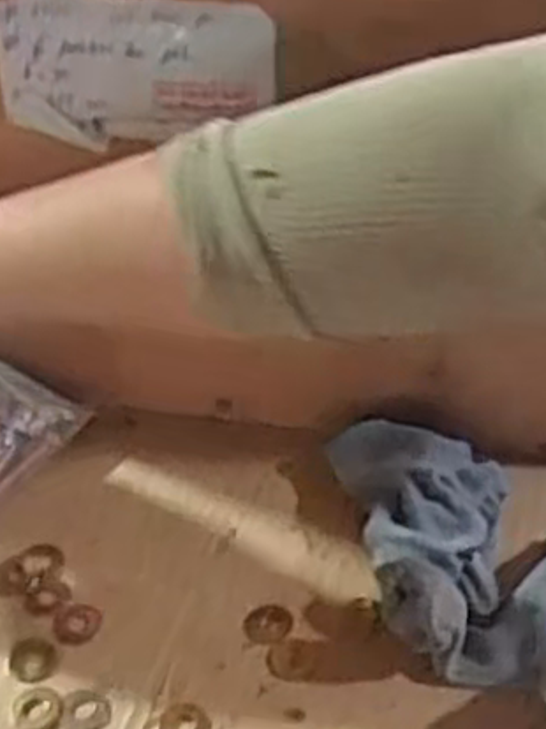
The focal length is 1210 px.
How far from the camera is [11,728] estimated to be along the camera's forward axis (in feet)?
1.530

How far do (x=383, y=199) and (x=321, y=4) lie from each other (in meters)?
0.122

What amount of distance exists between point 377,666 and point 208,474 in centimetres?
13.5

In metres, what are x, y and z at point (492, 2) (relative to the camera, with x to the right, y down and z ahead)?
(0.077, -0.126, 0.421)

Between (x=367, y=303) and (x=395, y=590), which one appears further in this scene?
(x=395, y=590)

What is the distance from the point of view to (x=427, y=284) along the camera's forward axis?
0.357 m

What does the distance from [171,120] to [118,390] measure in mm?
155

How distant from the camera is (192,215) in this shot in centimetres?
37.8

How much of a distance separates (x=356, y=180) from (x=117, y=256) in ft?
0.296

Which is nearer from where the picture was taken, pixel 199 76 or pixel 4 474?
pixel 199 76

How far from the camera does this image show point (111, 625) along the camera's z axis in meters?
0.501

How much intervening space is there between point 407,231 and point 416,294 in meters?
0.025

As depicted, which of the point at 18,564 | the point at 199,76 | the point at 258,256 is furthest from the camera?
the point at 18,564

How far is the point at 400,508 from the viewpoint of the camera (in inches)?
19.79

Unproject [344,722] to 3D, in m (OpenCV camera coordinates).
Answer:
(0.028, 0.138, 0.465)

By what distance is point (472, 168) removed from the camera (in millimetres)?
332

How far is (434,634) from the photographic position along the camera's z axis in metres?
0.459

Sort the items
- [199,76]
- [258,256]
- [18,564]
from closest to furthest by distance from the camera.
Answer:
1. [258,256]
2. [199,76]
3. [18,564]

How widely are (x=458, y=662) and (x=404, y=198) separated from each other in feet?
0.709

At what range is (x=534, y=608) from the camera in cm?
47.5

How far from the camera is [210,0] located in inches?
17.24

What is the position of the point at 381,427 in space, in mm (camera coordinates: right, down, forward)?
(48, 27, 529)

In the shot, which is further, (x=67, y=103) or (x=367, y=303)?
(x=67, y=103)
